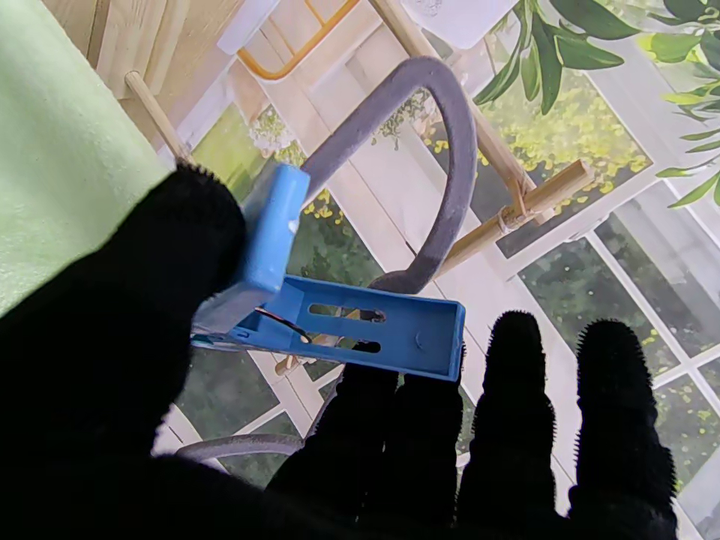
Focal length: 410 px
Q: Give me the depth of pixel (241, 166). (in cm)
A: Around 56.9 centimeters.
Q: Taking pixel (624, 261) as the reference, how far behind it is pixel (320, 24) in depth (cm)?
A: Around 7.5 centimeters.
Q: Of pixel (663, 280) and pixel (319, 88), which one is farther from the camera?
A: Pixel (319, 88).
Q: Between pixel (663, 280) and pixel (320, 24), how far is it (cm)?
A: Around 47.8 centimeters.
